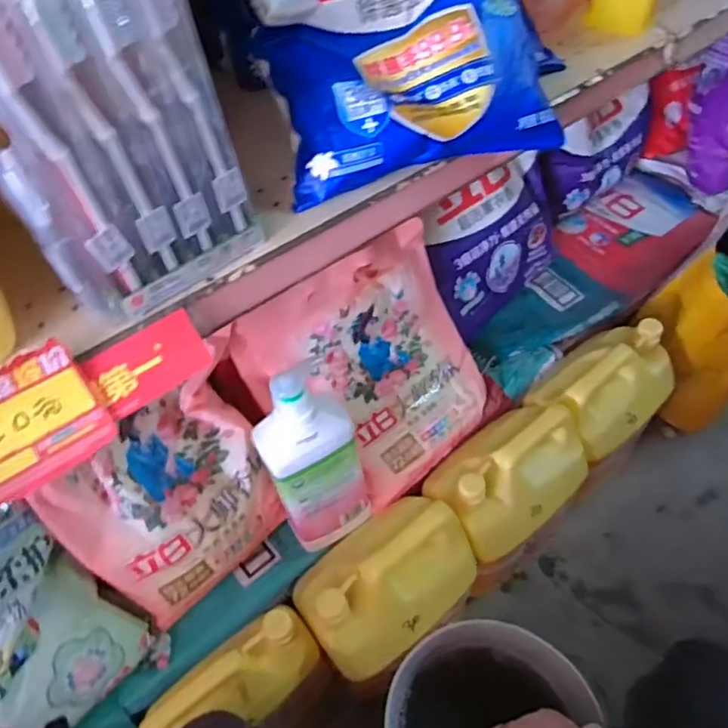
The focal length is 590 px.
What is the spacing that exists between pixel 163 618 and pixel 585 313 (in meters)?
0.69

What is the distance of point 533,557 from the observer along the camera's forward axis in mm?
852

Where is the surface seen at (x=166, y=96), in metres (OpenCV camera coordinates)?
(-0.115, -0.156, 0.341)

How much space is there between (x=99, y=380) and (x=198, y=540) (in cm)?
26.6

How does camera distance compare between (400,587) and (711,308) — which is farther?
(711,308)

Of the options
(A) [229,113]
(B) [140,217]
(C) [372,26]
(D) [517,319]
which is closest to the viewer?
(B) [140,217]

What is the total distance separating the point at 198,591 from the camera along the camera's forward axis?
0.63 meters

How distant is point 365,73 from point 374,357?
1.140 ft

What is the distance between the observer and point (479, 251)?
83.1 cm

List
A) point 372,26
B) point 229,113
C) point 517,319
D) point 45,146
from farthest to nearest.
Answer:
1. point 517,319
2. point 229,113
3. point 372,26
4. point 45,146

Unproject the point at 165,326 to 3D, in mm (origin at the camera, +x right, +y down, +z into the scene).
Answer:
(-139, -26, 411)

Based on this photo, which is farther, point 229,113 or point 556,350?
point 556,350

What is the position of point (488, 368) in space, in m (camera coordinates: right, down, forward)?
(0.177, 0.007, 0.832)

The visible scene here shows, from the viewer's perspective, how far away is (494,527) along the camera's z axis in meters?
0.66

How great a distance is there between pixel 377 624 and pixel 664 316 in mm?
576

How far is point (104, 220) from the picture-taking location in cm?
35.6

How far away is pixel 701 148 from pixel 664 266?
0.26m

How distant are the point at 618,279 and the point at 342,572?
619 mm

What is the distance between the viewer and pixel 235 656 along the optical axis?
570 millimetres

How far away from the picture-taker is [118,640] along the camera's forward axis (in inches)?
23.39

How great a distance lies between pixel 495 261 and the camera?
85.3 centimetres

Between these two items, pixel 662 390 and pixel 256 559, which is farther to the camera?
pixel 662 390

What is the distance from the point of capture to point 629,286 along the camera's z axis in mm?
890
